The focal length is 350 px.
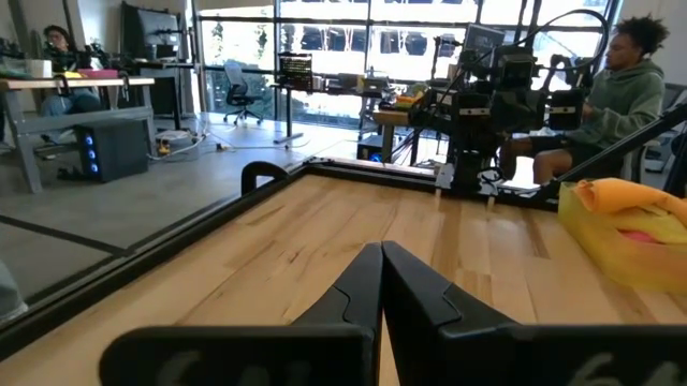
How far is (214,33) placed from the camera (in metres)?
4.397

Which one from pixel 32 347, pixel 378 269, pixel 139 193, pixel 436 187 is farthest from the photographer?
pixel 139 193

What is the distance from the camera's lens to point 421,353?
0.219 feet

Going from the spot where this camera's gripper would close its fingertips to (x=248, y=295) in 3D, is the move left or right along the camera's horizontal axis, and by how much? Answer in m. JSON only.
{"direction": "left", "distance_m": 0.121}

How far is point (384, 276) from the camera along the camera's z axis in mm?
85

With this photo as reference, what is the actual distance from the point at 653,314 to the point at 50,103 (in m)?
4.064

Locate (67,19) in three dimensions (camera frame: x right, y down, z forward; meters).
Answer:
(-2.903, -1.839, 3.573)

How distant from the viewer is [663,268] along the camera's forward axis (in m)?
0.432

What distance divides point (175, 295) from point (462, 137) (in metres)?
0.564

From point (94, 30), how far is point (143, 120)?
1336 millimetres

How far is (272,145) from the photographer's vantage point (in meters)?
4.235

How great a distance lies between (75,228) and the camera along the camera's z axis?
2283mm

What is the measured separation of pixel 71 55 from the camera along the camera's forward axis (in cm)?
306.0

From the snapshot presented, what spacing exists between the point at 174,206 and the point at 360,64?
8.429ft

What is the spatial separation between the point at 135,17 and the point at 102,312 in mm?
4697

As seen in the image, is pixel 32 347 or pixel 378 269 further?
pixel 32 347

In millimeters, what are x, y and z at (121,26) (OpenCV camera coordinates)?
(-2535, -1925, 3877)

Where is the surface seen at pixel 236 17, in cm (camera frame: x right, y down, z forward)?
(-136.0, -221.7, 426.9)

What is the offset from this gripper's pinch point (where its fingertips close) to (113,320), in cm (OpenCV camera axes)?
(-24.2, 10.4, 23.2)

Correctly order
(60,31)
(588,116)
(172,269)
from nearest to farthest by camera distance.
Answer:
(172,269)
(588,116)
(60,31)

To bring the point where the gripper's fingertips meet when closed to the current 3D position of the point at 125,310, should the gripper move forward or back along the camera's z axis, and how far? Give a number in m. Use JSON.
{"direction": "forward", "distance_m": 0.246}

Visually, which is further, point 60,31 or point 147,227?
point 60,31

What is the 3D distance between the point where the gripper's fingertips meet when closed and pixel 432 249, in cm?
42.3

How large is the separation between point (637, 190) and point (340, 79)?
12.402ft

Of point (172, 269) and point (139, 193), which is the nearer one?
point (172, 269)

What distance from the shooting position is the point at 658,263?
1.415 feet

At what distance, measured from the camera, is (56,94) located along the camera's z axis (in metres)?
3.055
